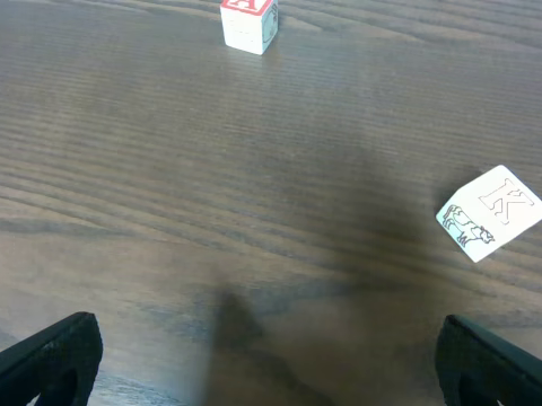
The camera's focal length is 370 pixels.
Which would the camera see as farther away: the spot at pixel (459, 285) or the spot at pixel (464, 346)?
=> The spot at pixel (459, 285).
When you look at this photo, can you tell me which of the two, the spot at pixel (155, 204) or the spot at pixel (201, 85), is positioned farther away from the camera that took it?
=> The spot at pixel (201, 85).
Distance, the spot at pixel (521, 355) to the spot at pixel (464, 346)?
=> 0.013 meters.
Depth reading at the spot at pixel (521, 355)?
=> 0.071 meters.
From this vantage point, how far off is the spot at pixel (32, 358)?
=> 0.069 meters.
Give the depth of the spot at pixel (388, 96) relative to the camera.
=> 0.240 meters.
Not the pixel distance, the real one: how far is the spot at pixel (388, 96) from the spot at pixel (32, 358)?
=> 0.233 meters.
